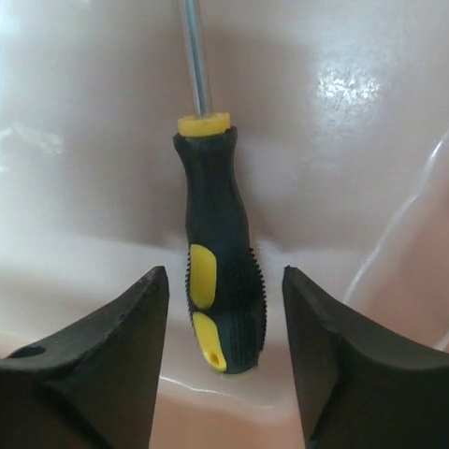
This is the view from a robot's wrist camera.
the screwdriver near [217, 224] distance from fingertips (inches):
0.8
